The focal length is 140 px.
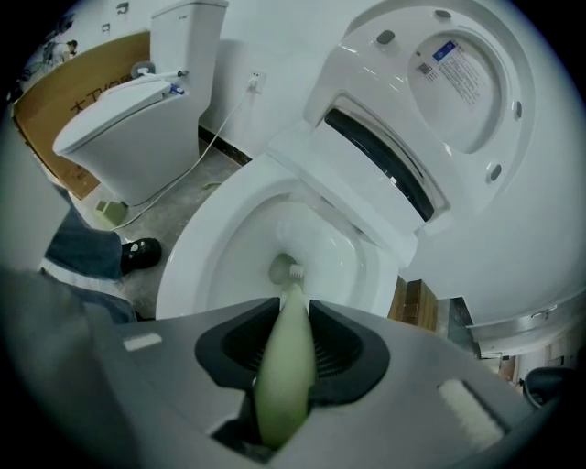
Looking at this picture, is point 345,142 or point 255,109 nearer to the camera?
point 345,142

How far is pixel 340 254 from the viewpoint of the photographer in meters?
0.370

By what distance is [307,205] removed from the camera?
366 millimetres

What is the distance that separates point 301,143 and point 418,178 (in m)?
0.242

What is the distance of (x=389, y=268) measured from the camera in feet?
0.882

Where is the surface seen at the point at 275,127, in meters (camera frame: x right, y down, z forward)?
(-0.081, -0.413, 0.467)

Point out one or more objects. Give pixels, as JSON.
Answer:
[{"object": "pale green toilet brush", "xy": [286, 367]}]

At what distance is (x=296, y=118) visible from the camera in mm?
407

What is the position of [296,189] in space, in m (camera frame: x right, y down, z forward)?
(0.001, -0.090, 0.283)

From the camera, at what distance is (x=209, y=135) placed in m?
0.631

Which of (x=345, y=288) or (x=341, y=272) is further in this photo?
(x=341, y=272)

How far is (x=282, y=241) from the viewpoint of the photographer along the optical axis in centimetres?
40.2

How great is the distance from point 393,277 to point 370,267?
0.059m

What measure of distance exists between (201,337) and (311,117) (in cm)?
31.5

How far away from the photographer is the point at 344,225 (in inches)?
13.65

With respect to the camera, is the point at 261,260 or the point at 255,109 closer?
the point at 261,260

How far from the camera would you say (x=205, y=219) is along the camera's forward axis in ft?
0.534

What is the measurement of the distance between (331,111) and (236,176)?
0.207 metres
